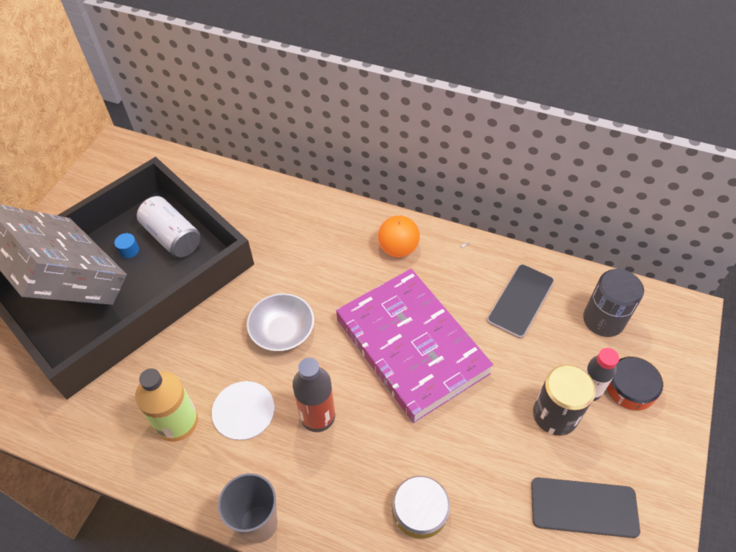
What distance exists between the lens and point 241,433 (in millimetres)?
1074

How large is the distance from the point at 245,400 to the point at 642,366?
0.66 meters

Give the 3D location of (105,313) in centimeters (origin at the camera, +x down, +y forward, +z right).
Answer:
(6.7, 121.1, -47.7)

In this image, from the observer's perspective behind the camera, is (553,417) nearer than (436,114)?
Yes

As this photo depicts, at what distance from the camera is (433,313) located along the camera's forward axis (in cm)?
116.5

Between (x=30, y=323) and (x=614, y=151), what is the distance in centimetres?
107.7

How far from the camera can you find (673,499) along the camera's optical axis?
3.312 ft

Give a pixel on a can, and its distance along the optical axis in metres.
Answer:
(613, 302), 1.088 metres

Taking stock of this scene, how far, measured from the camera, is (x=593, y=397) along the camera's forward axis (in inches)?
39.02

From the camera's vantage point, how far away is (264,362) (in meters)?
1.15

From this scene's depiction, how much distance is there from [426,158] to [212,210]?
1.417 ft

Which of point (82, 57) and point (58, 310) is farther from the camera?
point (82, 57)

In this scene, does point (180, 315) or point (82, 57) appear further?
point (82, 57)

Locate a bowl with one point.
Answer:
(280, 322)

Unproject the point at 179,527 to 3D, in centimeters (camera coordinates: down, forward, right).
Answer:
(37.9, 100.8, -28.5)

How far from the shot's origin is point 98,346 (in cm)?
109.2

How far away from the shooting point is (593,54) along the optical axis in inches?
122.50

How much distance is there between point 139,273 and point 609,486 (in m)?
0.90

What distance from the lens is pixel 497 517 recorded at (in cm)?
99.7
